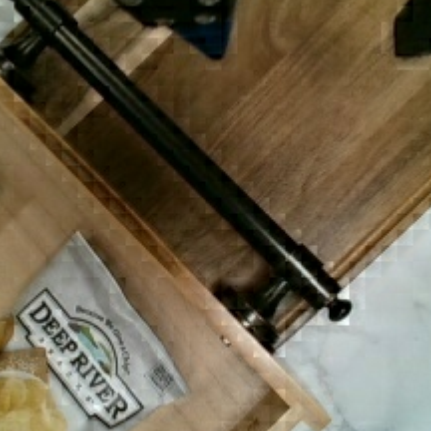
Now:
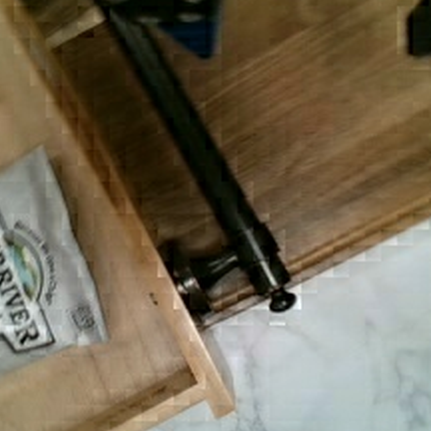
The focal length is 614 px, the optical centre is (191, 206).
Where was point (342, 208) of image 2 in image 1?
[363, 207]
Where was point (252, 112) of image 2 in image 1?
[256, 145]
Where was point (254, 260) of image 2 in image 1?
[303, 280]
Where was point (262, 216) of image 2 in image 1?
[295, 236]
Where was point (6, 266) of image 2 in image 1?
[80, 350]
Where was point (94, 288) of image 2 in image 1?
[163, 347]
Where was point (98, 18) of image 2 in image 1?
[98, 98]
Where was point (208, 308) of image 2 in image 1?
[275, 334]
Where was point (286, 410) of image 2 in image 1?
[367, 405]
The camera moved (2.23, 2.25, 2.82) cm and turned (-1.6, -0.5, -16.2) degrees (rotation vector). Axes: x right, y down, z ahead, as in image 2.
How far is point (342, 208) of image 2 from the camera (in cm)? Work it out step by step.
Same point in image 1: (363, 207)
Lens distortion: small
Without the rotation = (363, 207) rotated by (1.6, 0.5, 16.2) degrees = (364, 239)
Shift in y = 239 - 208 = 31 px
Pixels from centre = 239 - 206 = 33 px
Depth = (focal length * move down - pixels from centre * move ahead) / shift = (614 * 2.25 - 33 * 2.82) / 31 = (1381.5 - 93.06) / 31 = 1288.44 / 31 = 41.6 cm
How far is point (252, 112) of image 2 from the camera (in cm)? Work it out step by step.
Same point in image 1: (256, 145)
Lens distortion: small
Without the rotation = (256, 145) rotated by (1.6, 0.5, 16.2) degrees = (278, 149)
Shift in y = 149 - 112 = 37 px
Pixels from centre = 149 - 206 = -57 px
Depth = (focal length * move down - pixels from centre * move ahead) / shift = (614 * 2.25 - (-57) * 2.82) / 37 = (1381.5 - (-160.74)) / 37 = 1542.24 / 37 = 41.7 cm
